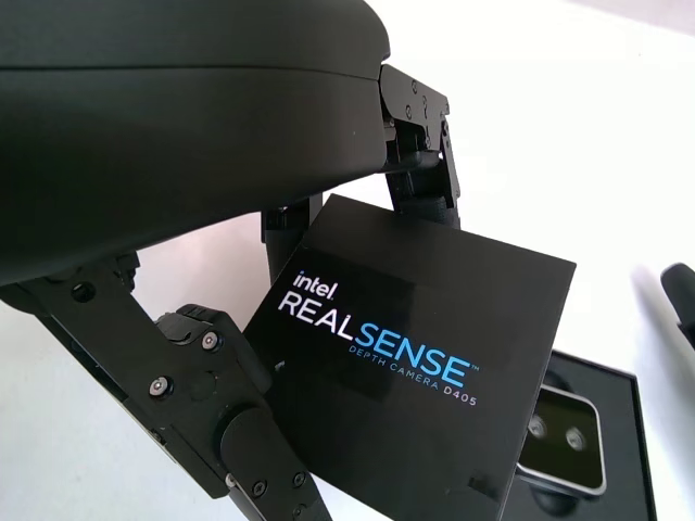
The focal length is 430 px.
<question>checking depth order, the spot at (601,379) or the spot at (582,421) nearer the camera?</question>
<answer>the spot at (582,421)</answer>
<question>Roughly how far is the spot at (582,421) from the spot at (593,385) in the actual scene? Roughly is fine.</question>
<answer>35 mm</answer>
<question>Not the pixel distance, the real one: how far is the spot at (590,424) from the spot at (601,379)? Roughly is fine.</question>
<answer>40 mm</answer>
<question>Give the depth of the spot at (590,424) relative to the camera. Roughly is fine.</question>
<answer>199 mm</answer>
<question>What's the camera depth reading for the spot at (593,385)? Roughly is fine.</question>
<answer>226 mm</answer>
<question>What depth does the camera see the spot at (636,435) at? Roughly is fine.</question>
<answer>212 mm</answer>
